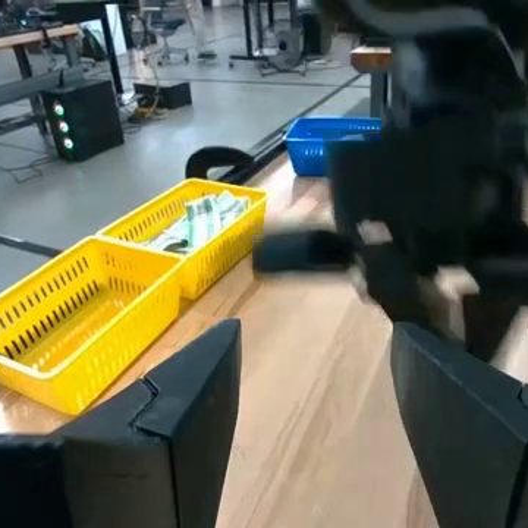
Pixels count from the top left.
**Question:** Camera distance of the yellow bin at (59,335) in inches? Just the number.
**Answer:** 16.4

**Question:** Quick one: is the yellow bin at (59,335) leftward of the tool tip? Reply YES or NO.
**Answer:** YES.

